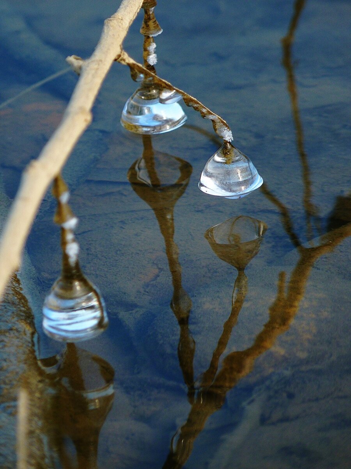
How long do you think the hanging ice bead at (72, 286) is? about 6.9 cm
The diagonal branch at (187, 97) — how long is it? about 6.9 cm
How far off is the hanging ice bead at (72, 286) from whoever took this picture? about 33.3 cm
